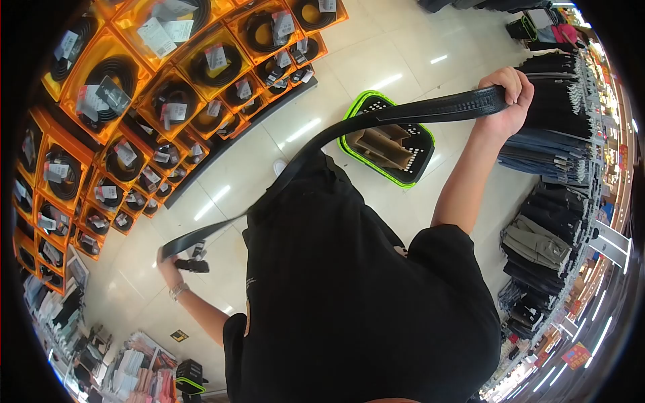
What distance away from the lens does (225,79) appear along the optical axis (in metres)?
0.407

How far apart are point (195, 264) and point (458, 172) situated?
0.724 m

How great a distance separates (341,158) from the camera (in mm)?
1452

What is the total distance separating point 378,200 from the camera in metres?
1.730

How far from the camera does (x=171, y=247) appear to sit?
394 millimetres

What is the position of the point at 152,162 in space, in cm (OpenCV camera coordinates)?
(-72.2, -19.2, 59.2)

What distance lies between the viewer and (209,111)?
617mm

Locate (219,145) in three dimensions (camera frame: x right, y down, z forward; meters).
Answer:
(-0.724, -0.421, 1.164)

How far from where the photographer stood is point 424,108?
0.227 m

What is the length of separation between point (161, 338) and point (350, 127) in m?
3.341

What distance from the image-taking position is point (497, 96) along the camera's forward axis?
162 mm

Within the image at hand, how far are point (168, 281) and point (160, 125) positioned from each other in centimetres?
41.6

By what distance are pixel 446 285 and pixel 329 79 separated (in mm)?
1423

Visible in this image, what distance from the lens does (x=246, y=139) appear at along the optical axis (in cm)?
125.0

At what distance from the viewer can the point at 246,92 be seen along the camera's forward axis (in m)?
0.649

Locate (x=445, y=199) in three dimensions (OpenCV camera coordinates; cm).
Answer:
(19.9, -1.9, 32.0)
